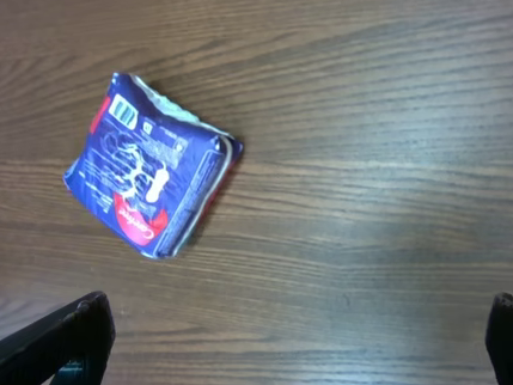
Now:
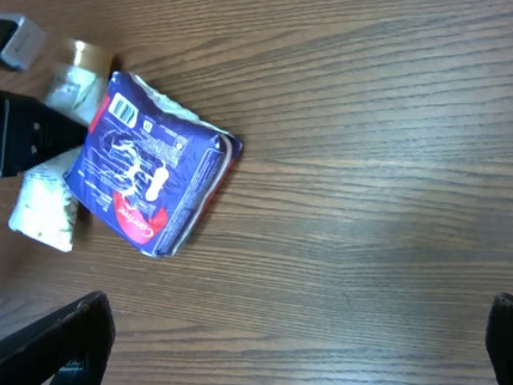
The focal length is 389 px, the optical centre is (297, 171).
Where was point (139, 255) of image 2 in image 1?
[139, 256]
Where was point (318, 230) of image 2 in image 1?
[319, 231]
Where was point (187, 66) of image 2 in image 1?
[187, 67]
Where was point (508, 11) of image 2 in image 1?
[508, 13]
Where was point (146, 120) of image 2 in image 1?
[146, 121]
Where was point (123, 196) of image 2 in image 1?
[124, 198]
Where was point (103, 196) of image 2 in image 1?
[104, 198]
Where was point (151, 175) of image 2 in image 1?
[152, 176]
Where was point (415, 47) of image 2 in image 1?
[415, 49]
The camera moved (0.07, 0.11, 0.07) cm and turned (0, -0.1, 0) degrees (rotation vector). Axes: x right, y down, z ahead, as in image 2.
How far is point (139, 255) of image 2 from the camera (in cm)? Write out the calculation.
In image 1: (139, 256)
Lens distortion: small
With the camera's turn undone = (139, 256) rotated by (0, 0.1, 0) degrees = (140, 256)
Parallax in x = 140 - 139 = 1 px, too small to triangulate
Depth by eye ≈ 40.5 cm
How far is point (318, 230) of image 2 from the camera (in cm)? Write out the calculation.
In image 1: (319, 231)
Lens distortion: small
With the camera's turn undone = (319, 231) rotated by (0, 0.1, 0) degrees = (320, 231)
Parallax in x = 320 - 318 = 2 px, too small to triangulate
Depth by eye ≈ 35.1 cm
